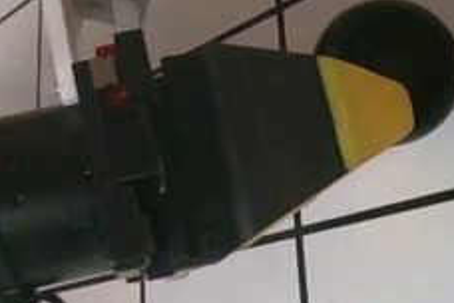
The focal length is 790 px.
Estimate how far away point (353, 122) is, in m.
0.231
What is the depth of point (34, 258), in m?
0.231
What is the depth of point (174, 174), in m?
0.219
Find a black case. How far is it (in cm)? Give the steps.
Pixel: (423, 46)
Opposite edges: (351, 6), (448, 114)
Size in pixels = sqrt((448 - 351)^2 + (114 - 6)^2) = 145 px
True size ≈ 4.9 cm
Distance = focal length * true size / size in pixels = 790 * 4.9 / 145 = 26.7 cm
